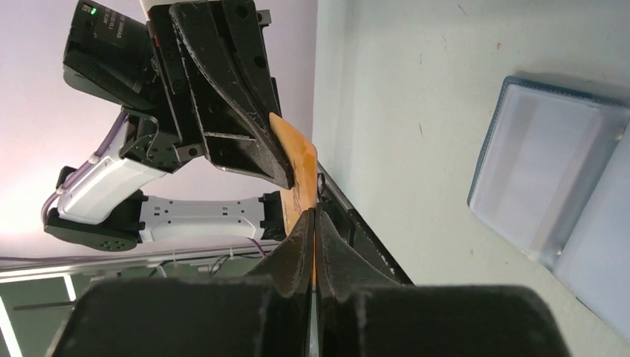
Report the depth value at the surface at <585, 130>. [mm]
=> 163
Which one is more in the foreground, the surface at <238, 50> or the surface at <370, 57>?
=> surface at <238, 50>
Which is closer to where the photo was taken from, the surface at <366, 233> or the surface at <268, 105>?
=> surface at <268, 105>
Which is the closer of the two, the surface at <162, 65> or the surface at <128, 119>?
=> surface at <162, 65>
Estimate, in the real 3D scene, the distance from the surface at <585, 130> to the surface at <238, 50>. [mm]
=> 193
